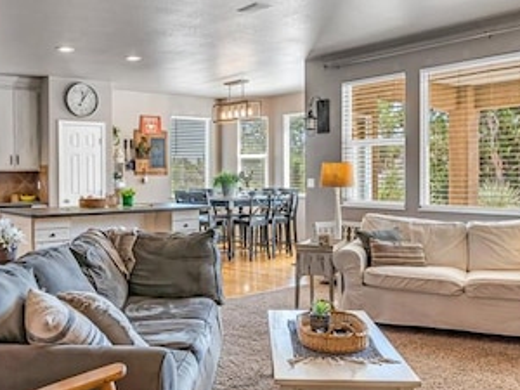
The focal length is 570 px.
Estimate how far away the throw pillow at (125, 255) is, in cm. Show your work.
Endpoints: (128, 228), (129, 278)
Real size ≈ 31.7 cm
Apparent size = √((129 - 128)² + (278 - 228)²) = 50 px
Distance from the camera = focal length × real size / apparent size = 570 × 31.7 / 50 = 361.4 cm
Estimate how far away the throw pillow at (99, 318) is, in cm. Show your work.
Endpoints: (56, 295), (148, 345)
Real size ≈ 40.3 cm
Apparent size = √((148 - 56)² + (345 - 295)²) = 105 px
Distance from the camera = focal length × real size / apparent size = 570 × 40.3 / 105 = 218.8 cm
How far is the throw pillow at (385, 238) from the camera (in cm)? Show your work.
Endpoints: (356, 238), (398, 238)
Real size ≈ 34.3 cm
Apparent size = 398 - 356 = 42 px
Distance from the camera = focal length × real size / apparent size = 570 × 34.3 / 42 = 465.5 cm
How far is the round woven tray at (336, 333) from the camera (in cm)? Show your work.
Endpoints: (297, 335), (368, 331)
Real size ≈ 31.7 cm
Apparent size = √((368 - 297)² + (335 - 331)²) = 71 px
Distance from the camera = focal length × real size / apparent size = 570 × 31.7 / 71 = 254.5 cm
